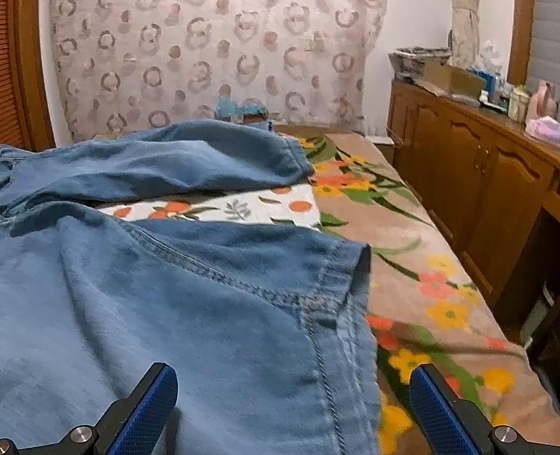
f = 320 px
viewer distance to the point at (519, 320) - 3.3 ft
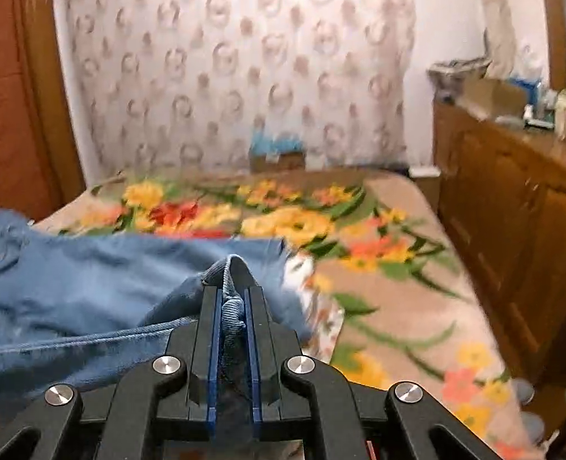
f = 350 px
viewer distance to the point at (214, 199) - 4.5 ft
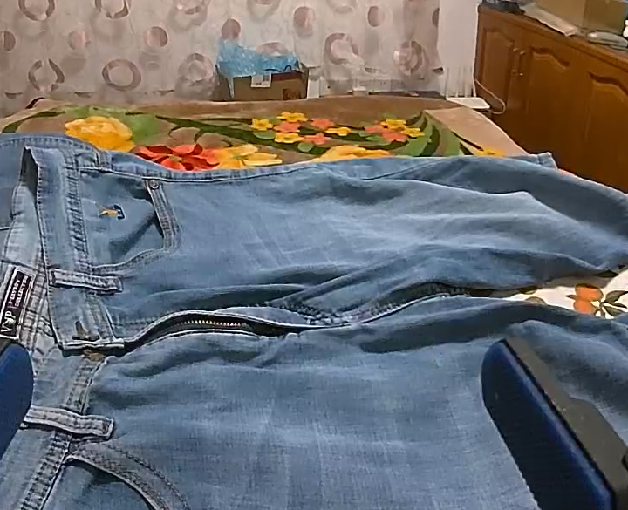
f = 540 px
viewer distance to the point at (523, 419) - 0.3 ft
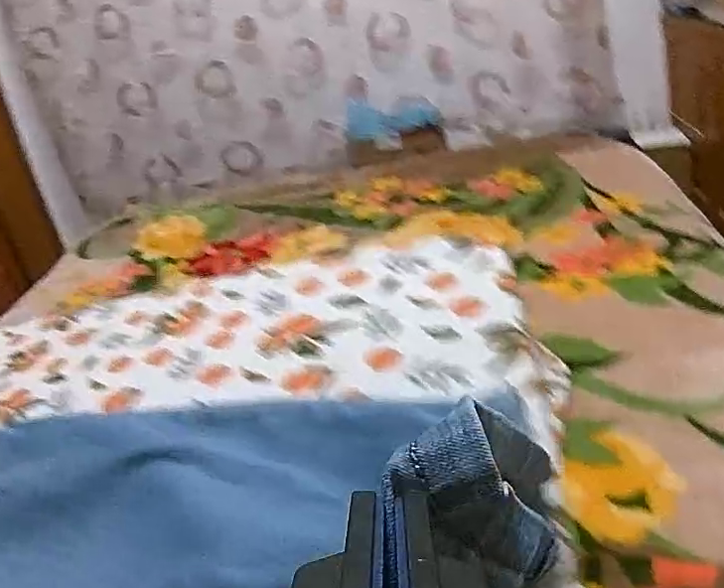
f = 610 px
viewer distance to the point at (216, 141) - 7.4 ft
